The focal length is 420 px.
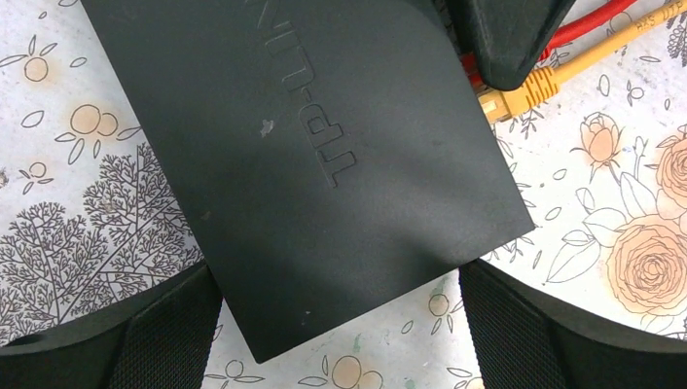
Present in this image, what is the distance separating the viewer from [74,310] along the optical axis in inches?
5.88

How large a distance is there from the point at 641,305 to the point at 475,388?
7.5 centimetres

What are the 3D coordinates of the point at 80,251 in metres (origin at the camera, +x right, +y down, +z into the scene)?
(-0.094, 0.020, 0.150)

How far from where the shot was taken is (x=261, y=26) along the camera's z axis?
0.426ft

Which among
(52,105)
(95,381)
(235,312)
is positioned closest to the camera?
(95,381)

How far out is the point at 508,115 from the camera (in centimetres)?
14.6

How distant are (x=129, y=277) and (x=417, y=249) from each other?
0.10 metres

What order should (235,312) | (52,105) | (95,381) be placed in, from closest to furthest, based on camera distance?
1. (95,381)
2. (235,312)
3. (52,105)

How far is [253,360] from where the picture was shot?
6.02 inches

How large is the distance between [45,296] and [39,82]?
0.08m

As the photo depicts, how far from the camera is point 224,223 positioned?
12.8 cm

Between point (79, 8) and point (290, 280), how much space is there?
0.12 metres

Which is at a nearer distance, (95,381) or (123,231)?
(95,381)

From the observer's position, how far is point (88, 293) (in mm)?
150

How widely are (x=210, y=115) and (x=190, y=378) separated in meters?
0.08

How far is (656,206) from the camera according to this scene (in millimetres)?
164

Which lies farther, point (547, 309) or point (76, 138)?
point (76, 138)

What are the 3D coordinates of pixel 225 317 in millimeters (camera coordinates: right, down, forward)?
(-43, 45, 153)

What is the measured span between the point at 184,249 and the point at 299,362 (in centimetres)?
5.9

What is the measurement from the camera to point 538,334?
0.09m

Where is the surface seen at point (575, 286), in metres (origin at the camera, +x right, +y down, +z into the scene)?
(0.091, 0.036, 0.161)

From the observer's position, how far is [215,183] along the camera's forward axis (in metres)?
0.13

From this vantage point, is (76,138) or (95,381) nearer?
(95,381)
